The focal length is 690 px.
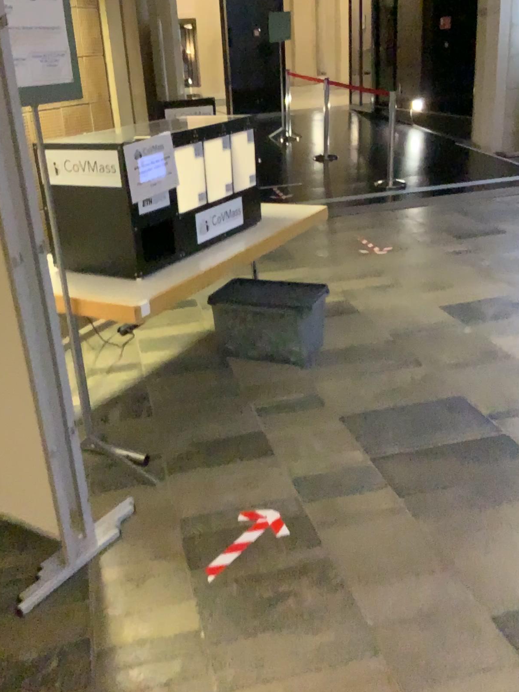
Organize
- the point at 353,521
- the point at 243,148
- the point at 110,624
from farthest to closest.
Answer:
the point at 243,148 → the point at 353,521 → the point at 110,624

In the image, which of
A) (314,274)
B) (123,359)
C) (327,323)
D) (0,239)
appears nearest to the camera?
(0,239)

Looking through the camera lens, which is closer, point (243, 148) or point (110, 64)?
point (243, 148)

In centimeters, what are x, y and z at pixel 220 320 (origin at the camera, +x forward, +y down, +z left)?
(370, -14, 21)

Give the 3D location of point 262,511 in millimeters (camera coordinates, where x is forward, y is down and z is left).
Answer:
(2494, 589, -11)

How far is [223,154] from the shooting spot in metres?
3.15

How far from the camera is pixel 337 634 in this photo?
195cm

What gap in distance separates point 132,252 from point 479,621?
1.76 m

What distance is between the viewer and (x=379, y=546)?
2284mm

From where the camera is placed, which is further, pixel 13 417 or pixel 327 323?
pixel 327 323

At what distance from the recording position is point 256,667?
187 cm

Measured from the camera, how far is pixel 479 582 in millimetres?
2107

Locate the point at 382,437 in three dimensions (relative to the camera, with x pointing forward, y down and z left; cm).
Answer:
(292, 38, -51)

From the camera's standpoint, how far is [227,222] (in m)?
3.24

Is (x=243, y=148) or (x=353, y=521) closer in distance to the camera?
(x=353, y=521)

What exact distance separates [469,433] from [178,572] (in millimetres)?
1363

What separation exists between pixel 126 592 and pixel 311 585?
0.57m

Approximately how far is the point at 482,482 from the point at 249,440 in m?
0.94

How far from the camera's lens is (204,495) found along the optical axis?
260cm

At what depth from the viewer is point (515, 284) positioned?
4529 mm

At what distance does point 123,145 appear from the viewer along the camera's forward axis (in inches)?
102

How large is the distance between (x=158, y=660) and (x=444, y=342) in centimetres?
240

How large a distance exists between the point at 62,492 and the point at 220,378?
1.42m
